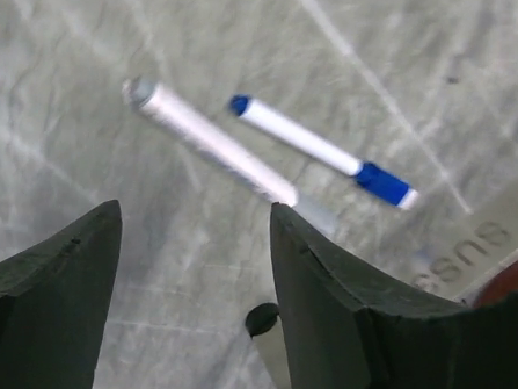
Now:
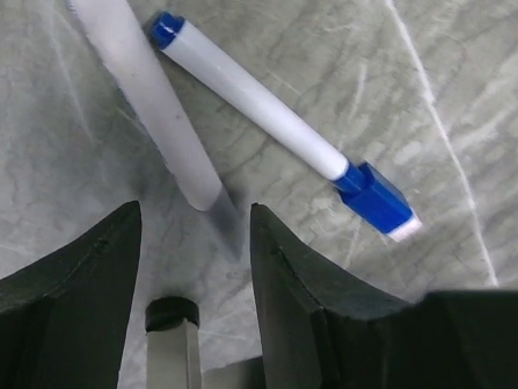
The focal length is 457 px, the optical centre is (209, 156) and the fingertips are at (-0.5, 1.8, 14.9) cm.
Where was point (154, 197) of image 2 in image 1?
[242, 220]
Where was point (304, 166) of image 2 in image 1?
[333, 172]
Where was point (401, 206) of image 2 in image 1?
[402, 184]
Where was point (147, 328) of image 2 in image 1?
[251, 333]
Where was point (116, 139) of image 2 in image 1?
[213, 184]
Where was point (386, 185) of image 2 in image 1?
[387, 172]
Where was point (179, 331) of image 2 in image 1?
[276, 331]
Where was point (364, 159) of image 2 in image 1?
[368, 159]
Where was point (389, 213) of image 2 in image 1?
[396, 188]
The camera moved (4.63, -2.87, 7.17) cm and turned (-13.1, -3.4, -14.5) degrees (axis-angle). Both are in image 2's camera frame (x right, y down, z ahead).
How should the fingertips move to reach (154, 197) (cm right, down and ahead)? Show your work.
Match in image 1: (242, 220)
Lens distortion: small
Corrected for the turn = (242, 220) rotated by (13.1, 3.4, 14.5) degrees = (265, 126)
Shift in x = 265 − 154 = 111 px
Pixels from centre = 265 − 209 = 56 px
Depth = (focal length × move right − pixels from centre × move ahead) / shift = (457 × 4.63 − 56 × 7.17) / 111 = (2115.91 − 401.52) / 111 = 1714.39 / 111 = 15.4 cm
Right of the camera = (x − centre x) × depth / focal length = (154 − 209) × 15.4 / 457 = -1.9 cm
Down from the camera = (y − centre y) × depth / focal length = (197 − 156) × 15.4 / 457 = 1.4 cm
Offset = (right, down, depth) − fingertips = (-1.9, 1.4, 15.4) − (-0.5, 1.8, 14.9) = (-1.4, -0.4, 0.5) cm
Between the fingers? maybe
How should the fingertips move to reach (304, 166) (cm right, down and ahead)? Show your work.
Match in image 1: (333, 172)
Lens distortion: small
Corrected for the turn = (333, 172) rotated by (13.1, 3.4, 14.5) degrees = (369, 102)
Shift in x = 369 − 304 = 65 px
Pixels from centre = 369 − 209 = 160 px
Depth = (focal length × move right − pixels from centre × move ahead) / shift = (457 × 4.63 − 160 × 7.17) / 65 = (2115.91 − 1147.2) / 65 = 968.71 / 65 = 14.9 cm
Right of the camera = (x − centre x) × depth / focal length = (304 − 209) × 14.9 / 457 = 3.1 cm
Down from the camera = (y − centre y) × depth / focal length = (166 − 156) × 14.9 / 457 = 0.3 cm
Offset = (right, down, depth) − fingertips = (3.1, 0.3, 14.9) − (-0.5, 1.8, 14.9) = (3.6, -1.5, 0.0) cm
Between the fingers? maybe
